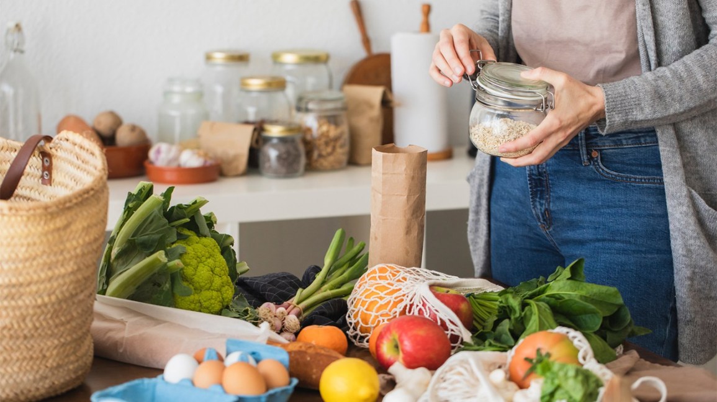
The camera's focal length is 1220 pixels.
How far is the dark blue cloth at (287,291) located from the brown paper bag at (397,206)? (Unit: feet) Digits only.
0.6

How far is the orange in mesh bag at (405,299) located from the glass jar with seeds at (505,106)? (Unit: feet) Digits only.
1.0

How far is the paper towel roll at (416,93) located from the point at (602,56)? (Unit: feet) Digits only.
3.1

How far is the point at (706,24) located from the point at (697,64)? (Unit: feet) Digits only.
0.4

